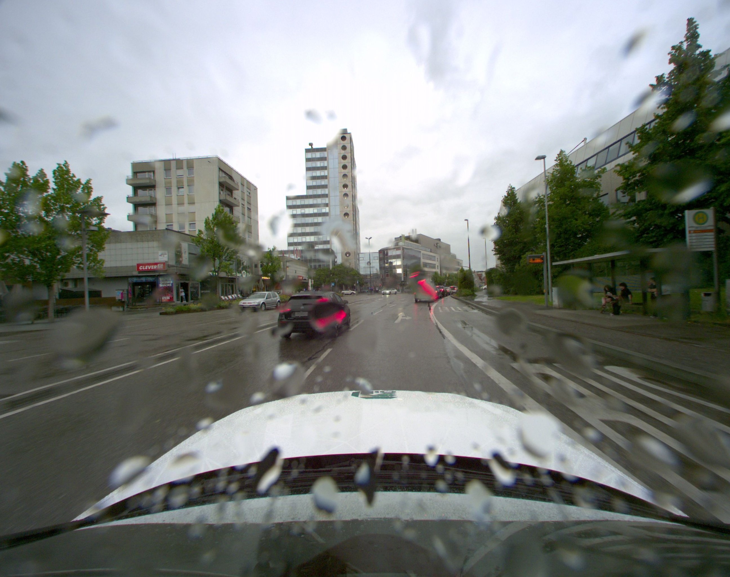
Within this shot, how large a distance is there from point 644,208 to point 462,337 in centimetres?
1651

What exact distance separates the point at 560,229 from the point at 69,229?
112 ft

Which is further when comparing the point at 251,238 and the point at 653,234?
the point at 251,238

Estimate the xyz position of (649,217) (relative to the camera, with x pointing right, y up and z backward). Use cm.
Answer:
(1534, 377, -1500)

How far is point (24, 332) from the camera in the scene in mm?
11215

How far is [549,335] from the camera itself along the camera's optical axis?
8427 millimetres

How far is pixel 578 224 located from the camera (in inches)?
848

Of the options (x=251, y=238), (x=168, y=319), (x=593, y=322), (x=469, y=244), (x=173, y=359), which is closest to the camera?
(x=173, y=359)

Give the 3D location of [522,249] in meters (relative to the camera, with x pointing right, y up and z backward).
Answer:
(16.67, 4.08, -29.96)

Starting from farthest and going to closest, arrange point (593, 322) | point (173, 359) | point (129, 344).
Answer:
point (593, 322) > point (129, 344) > point (173, 359)

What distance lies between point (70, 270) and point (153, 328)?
1094 cm

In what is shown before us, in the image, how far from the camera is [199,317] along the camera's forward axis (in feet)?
51.9

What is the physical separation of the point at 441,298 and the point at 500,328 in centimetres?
2162

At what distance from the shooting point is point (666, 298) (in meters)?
11.5

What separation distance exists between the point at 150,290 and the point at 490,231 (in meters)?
39.1

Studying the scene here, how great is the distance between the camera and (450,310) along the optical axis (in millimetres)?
16254

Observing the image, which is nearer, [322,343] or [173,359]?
[173,359]

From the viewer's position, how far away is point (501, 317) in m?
12.4

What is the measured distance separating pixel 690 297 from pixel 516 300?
35.8 ft

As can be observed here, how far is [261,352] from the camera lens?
7.23m

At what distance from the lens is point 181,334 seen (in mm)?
9654

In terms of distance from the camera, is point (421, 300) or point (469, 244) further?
point (469, 244)

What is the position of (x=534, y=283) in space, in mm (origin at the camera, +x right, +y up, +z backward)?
(16847, 334, -27924)
